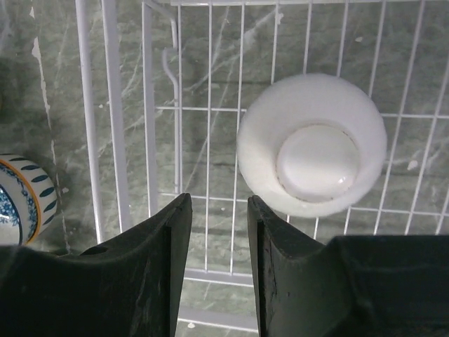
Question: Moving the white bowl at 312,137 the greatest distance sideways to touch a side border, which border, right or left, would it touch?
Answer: left

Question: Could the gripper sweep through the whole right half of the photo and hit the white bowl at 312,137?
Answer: yes

